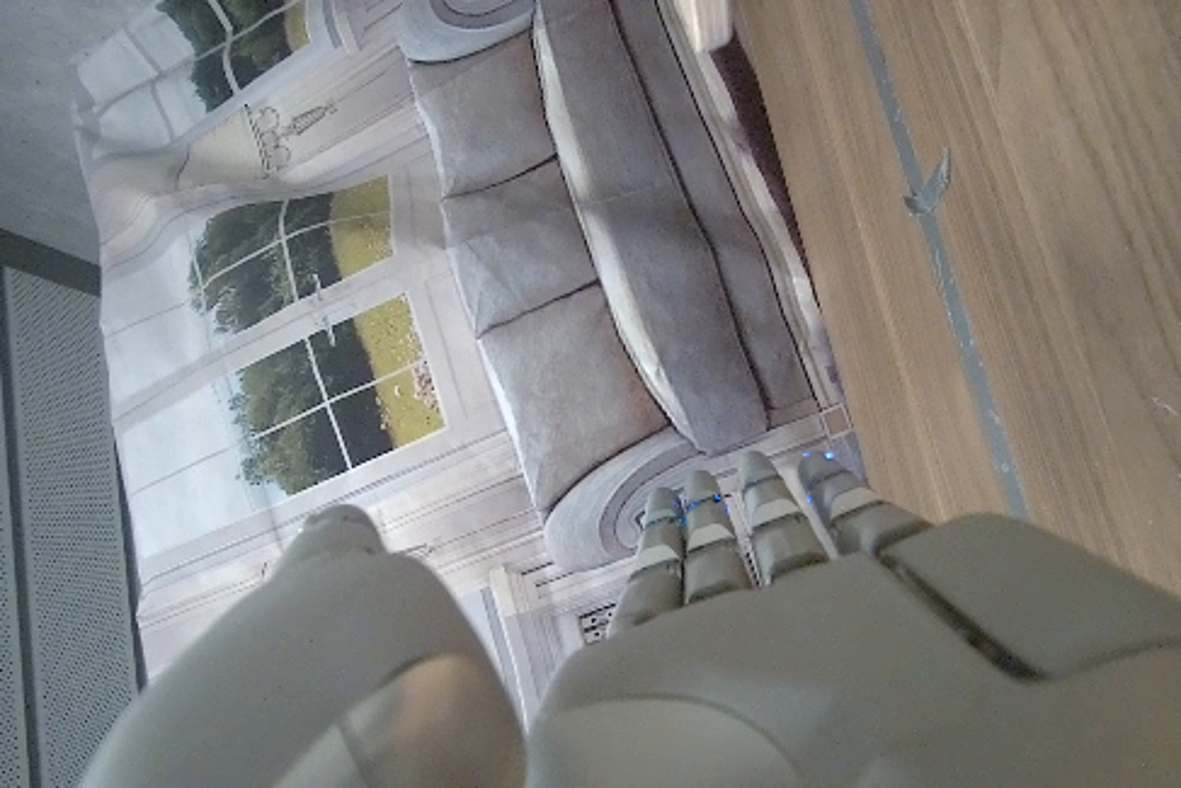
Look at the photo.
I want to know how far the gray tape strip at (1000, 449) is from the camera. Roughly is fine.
About 0.26 m
